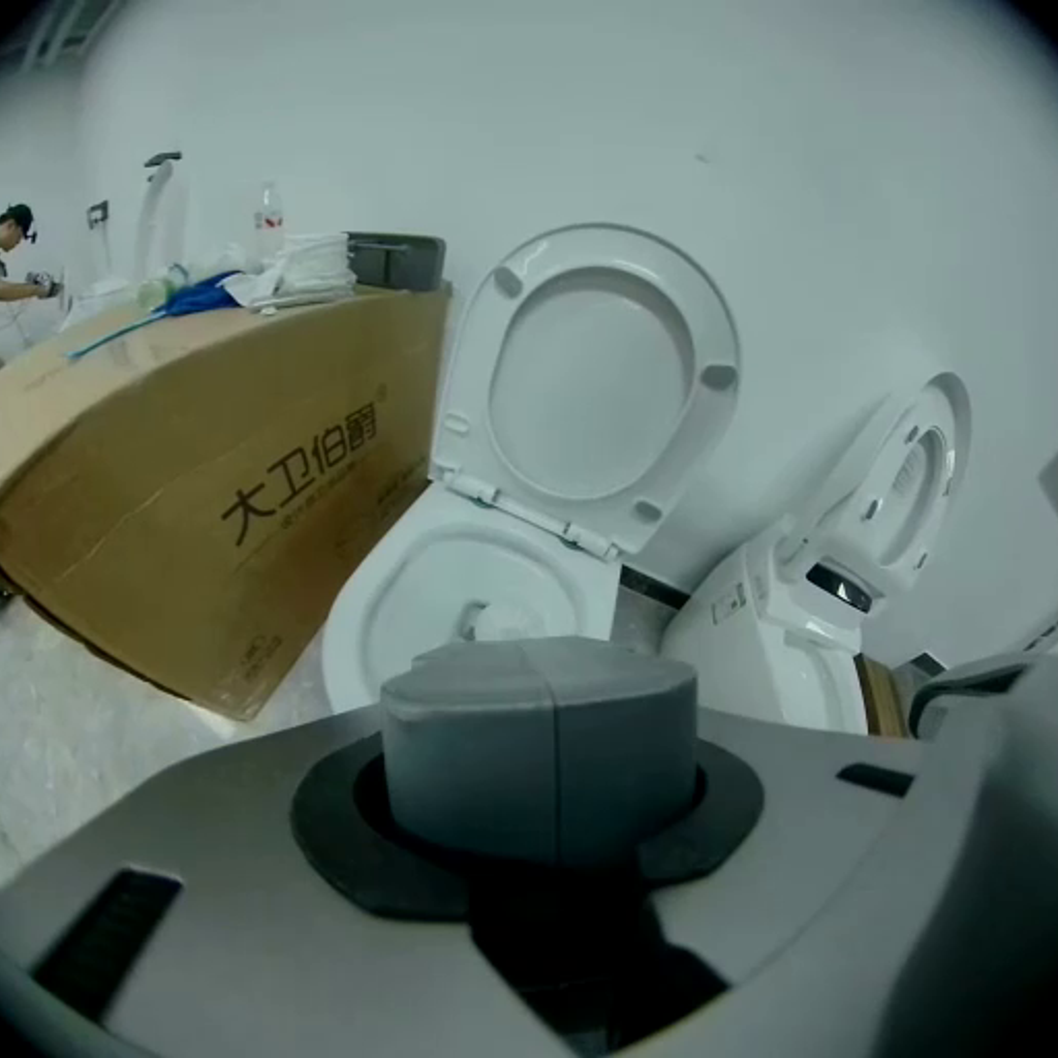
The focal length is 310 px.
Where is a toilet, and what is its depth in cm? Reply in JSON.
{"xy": [589, 391], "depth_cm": 37.3}
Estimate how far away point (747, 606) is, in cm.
56.9
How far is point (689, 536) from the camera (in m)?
0.802
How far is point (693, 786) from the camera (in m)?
0.062
